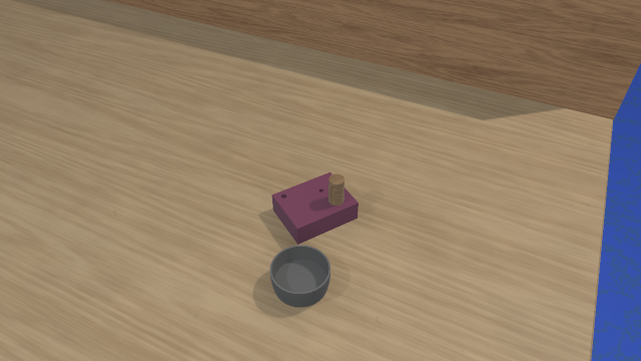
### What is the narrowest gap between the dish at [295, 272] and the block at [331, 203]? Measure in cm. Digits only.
2

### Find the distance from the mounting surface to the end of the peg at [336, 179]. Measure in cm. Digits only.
3

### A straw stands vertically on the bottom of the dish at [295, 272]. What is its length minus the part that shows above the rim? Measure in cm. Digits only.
2

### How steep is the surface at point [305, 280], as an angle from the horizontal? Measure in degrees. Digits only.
0

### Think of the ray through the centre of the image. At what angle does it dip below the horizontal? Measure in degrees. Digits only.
42

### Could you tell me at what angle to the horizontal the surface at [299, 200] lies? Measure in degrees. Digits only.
0

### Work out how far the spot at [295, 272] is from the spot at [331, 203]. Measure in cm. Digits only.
9

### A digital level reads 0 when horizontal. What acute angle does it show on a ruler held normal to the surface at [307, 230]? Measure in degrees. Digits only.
1

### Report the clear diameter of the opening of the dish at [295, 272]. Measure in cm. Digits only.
6

